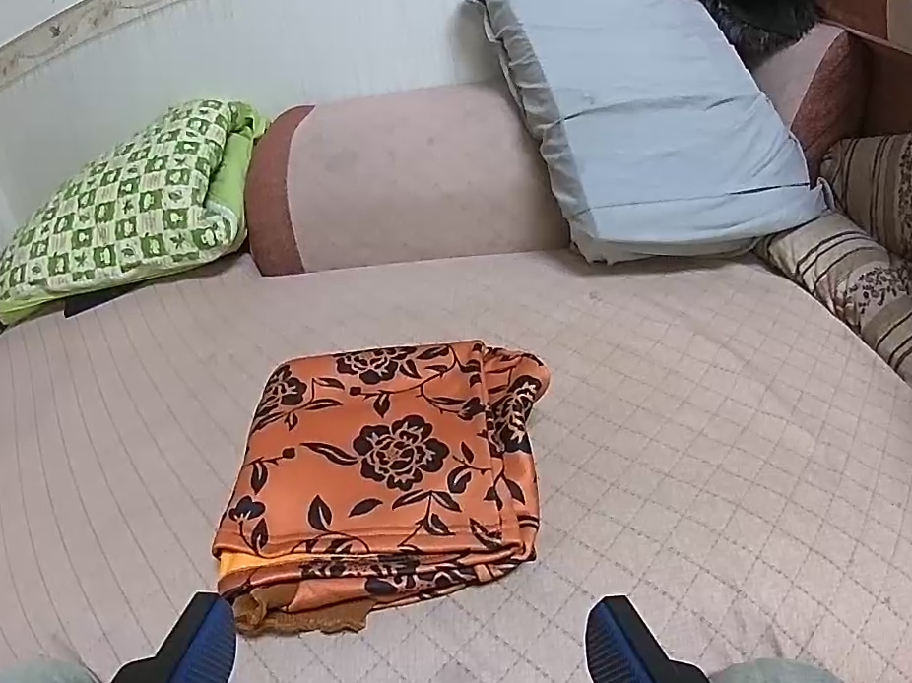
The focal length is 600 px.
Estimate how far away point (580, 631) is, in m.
0.38
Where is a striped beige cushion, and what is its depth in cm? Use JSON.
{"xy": [882, 293], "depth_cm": 51.2}
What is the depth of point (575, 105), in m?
0.67
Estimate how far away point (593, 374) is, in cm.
57.3
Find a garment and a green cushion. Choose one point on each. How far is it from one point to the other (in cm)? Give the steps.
Garment: pixel (384, 484), depth ≈ 44.8 cm
Green cushion: pixel (155, 210), depth ≈ 83.4 cm
Offset in the image plane ≈ 53.2 cm
Depth offset = 83.4 − 44.8 = 38.6 cm
Distance = √(offset in the image plane² + depth offset²) = √(53.2² + 38.6²) = 65.7 cm
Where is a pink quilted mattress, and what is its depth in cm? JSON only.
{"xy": [740, 471], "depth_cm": 43.6}
